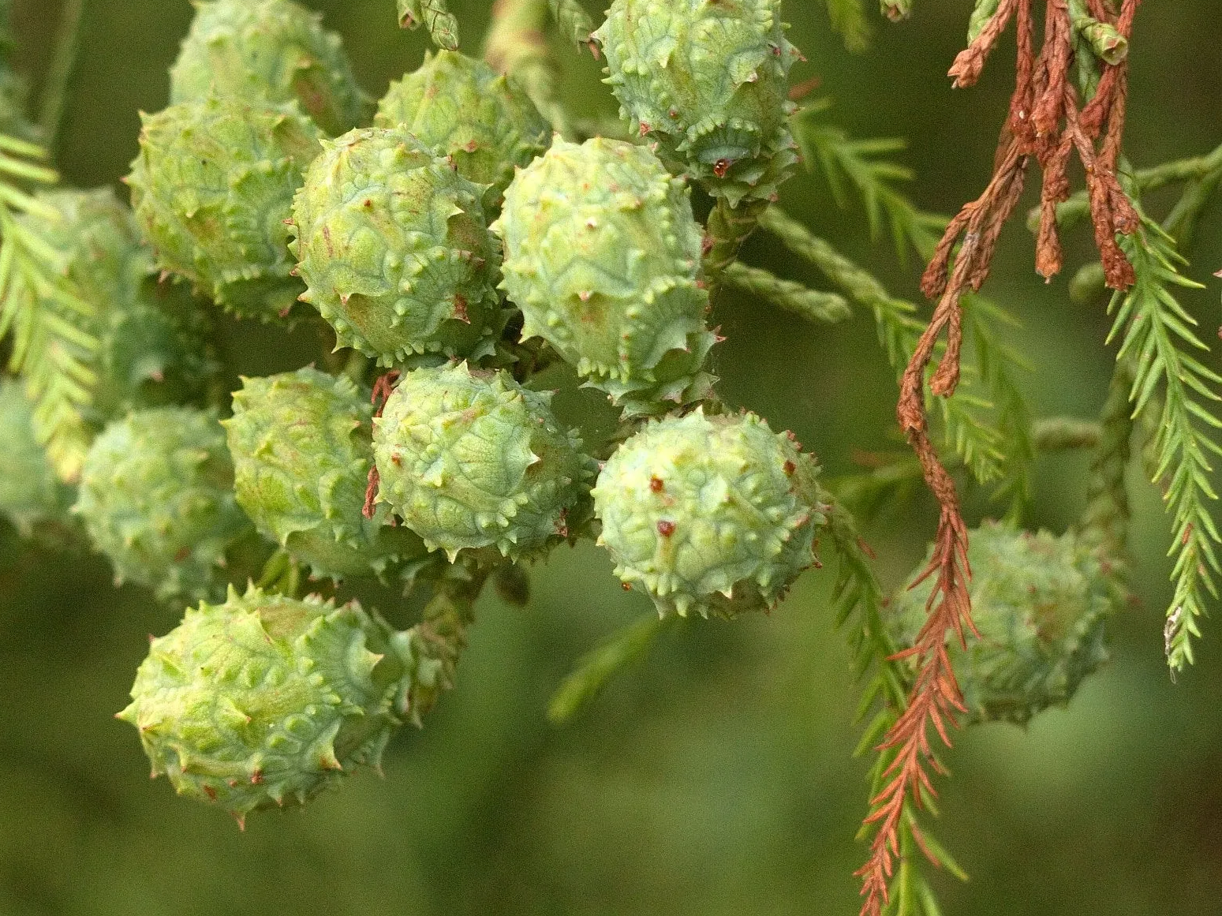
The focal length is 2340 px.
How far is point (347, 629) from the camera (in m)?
0.184
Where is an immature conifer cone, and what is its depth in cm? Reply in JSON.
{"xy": [269, 697], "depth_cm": 17.8}
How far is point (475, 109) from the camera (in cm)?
18.4
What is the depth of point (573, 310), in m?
0.167
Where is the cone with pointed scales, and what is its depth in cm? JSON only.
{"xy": [608, 270], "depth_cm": 16.6}
